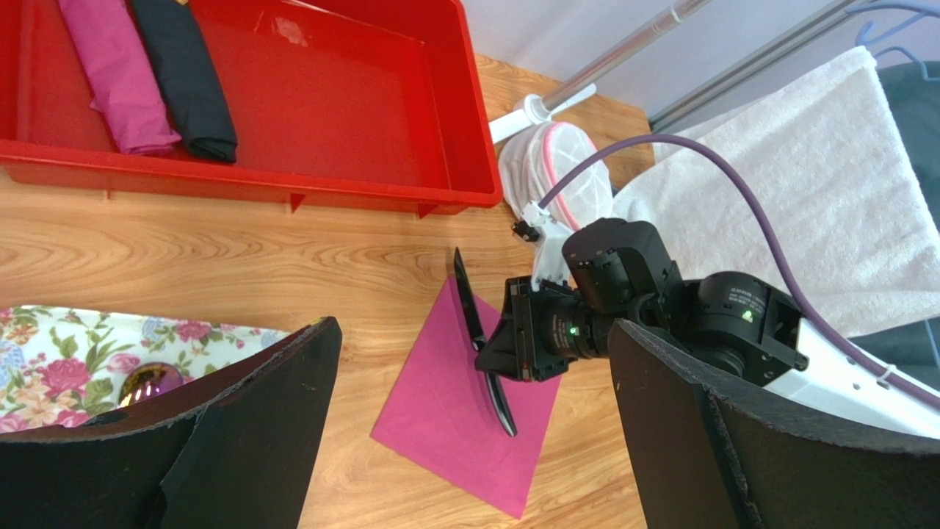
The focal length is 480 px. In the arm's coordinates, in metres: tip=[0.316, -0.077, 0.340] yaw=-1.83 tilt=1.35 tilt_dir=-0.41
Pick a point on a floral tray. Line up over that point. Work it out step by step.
Floral tray: at (73, 350)
Going straight down, the gripper lands at: (256, 424)
Offset right in the picture: about -0.135 m
Offset up in the picture: about 0.042 m
Picture right, in the arm's axes = (cos(yaw), sin(yaw)) = (cos(-1.83), sin(-1.83)) = (-0.256, -0.967)
Picture up, in the arm's axes = (-sin(yaw), cos(yaw)) = (0.967, -0.256)
Move = offset right * picture right + offset up * picture up = -0.135 * (-0.256, -0.967) + 0.042 * (0.967, -0.256) = (0.075, 0.120) m
Target = tip + move = (0.316, -0.077) + (0.075, 0.120) = (0.391, 0.043) m
Distance to move = sqrt(0.075^2 + 0.120^2) = 0.142 m
Lined up already (within 0.02 m)? 0.142 >= 0.02, so no
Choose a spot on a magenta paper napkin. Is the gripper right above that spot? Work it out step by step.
Magenta paper napkin: at (112, 56)
Going straight down, the gripper lands at: (256, 424)
Offset right in the picture: about -0.175 m
Offset up in the picture: about 0.276 m
Picture right, in the arm's axes = (cos(yaw), sin(yaw)) = (cos(-1.83), sin(-1.83)) = (-0.256, -0.967)
Picture up, in the arm's axes = (-sin(yaw), cos(yaw)) = (0.967, -0.256)
Move = offset right * picture right + offset up * picture up = -0.175 * (-0.256, -0.967) + 0.276 * (0.967, -0.256) = (0.312, 0.099) m
Target = tip + move = (0.316, -0.077) + (0.312, 0.099) = (0.628, 0.022) m
Distance to move = sqrt(0.312^2 + 0.099^2) = 0.327 m
Lined up (within 0.02 m)? 0.327 >= 0.02, so no
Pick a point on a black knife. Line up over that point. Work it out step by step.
Black knife: at (471, 317)
Going straight down, the gripper lands at: (256, 424)
Offset right in the picture: about 0.205 m
Offset up in the picture: about 0.132 m
Picture right, in the arm's axes = (cos(yaw), sin(yaw)) = (cos(-1.83), sin(-1.83)) = (-0.256, -0.967)
Picture up, in the arm's axes = (-sin(yaw), cos(yaw)) = (0.967, -0.256)
Move = offset right * picture right + offset up * picture up = 0.205 * (-0.256, -0.967) + 0.132 * (0.967, -0.256) = (0.075, -0.232) m
Target = tip + move = (0.316, -0.077) + (0.075, -0.232) = (0.391, -0.309) m
Distance to move = sqrt(0.075^2 + (-0.232)^2) = 0.244 m
Lined up already (within 0.02 m)? 0.244 >= 0.02, so no
